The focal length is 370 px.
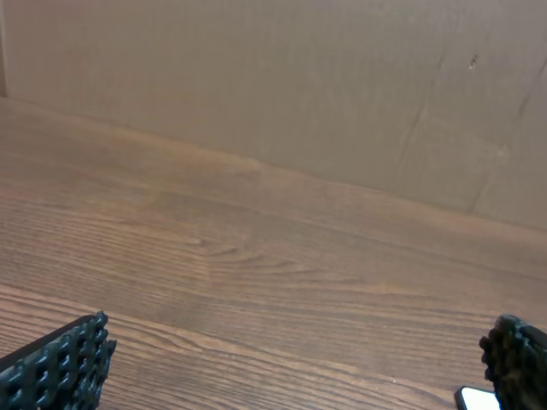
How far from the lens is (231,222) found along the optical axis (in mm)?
449

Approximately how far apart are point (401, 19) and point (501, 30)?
14.0 cm

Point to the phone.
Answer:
(476, 399)

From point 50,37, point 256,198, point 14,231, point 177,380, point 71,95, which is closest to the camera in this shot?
point 177,380

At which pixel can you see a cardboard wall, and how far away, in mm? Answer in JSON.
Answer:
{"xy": [319, 91], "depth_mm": 567}

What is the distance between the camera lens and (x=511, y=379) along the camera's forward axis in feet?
0.276

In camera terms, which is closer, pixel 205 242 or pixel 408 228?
pixel 205 242

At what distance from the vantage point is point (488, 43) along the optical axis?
1.677ft

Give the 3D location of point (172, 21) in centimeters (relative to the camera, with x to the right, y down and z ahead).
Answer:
(-14.8, -27.1, 54.8)

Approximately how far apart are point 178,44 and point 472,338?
545 mm

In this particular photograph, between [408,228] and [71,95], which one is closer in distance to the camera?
[408,228]

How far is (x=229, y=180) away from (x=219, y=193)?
4.5 cm

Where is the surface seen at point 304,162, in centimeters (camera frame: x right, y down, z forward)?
(5.3, -7.1, 61.8)

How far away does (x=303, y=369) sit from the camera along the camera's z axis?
0.951 ft

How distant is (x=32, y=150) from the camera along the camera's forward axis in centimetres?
50.0

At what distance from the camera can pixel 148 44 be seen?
22.30 inches

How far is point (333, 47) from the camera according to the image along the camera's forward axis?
0.537 m

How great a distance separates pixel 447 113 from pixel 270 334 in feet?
1.449

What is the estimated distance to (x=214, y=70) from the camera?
571mm
